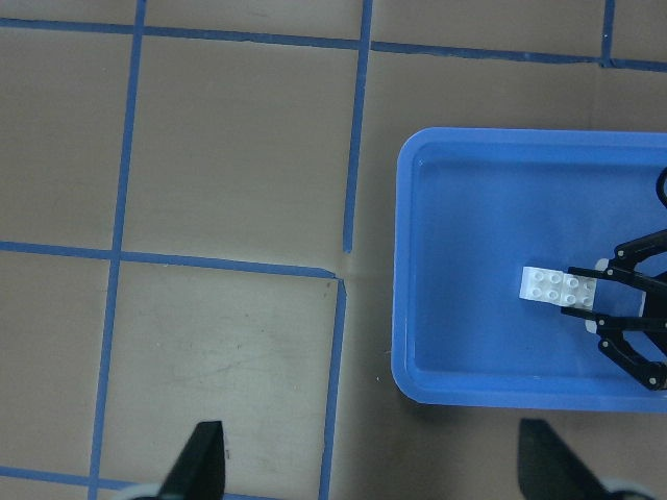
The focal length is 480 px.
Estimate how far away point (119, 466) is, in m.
0.503
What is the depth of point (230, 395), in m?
0.500
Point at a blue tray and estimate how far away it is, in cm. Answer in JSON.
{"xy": [494, 202], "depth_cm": 49.4}
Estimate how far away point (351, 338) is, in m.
0.496
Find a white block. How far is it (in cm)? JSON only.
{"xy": [559, 289], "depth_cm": 46.8}
